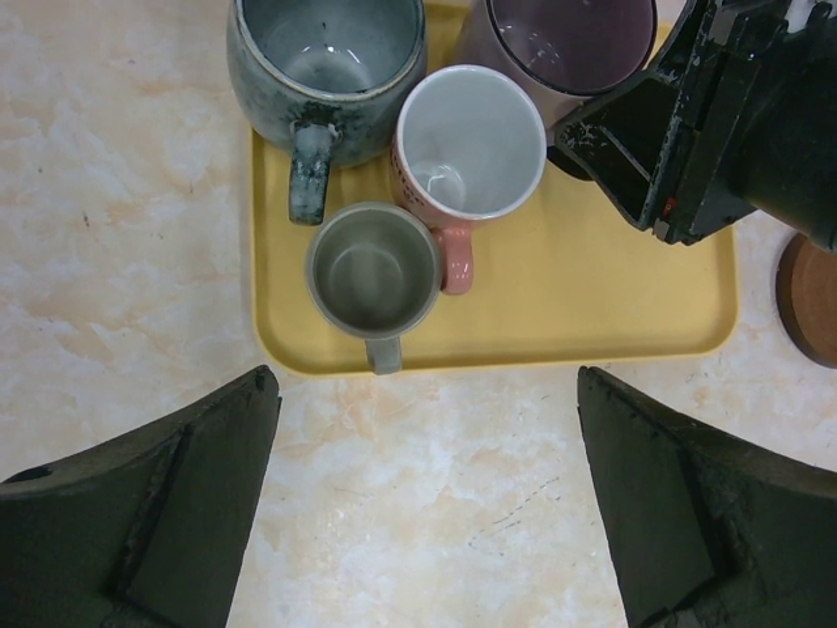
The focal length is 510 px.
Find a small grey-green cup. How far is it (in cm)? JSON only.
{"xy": [373, 267], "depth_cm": 29.3}
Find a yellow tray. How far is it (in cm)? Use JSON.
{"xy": [615, 295], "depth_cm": 33.0}
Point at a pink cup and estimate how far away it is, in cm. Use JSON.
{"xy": [467, 145], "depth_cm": 27.8}
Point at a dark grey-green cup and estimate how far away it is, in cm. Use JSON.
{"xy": [326, 59], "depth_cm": 28.8}
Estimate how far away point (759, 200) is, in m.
0.180
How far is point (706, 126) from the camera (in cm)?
17.3
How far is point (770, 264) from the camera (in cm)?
35.7
